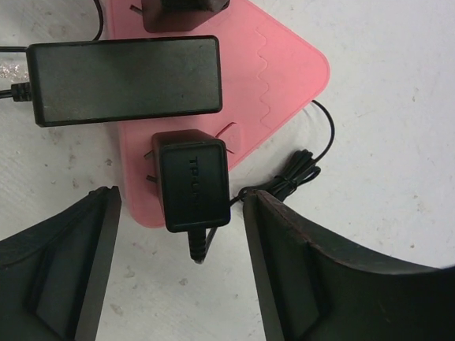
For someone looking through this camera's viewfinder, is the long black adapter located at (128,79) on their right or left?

left

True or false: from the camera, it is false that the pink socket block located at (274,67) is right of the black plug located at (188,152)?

false

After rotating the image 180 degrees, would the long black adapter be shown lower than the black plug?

yes

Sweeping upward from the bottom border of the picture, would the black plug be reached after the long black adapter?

no

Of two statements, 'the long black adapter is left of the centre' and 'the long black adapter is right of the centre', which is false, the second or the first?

the second

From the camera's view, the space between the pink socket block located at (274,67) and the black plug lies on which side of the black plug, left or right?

right

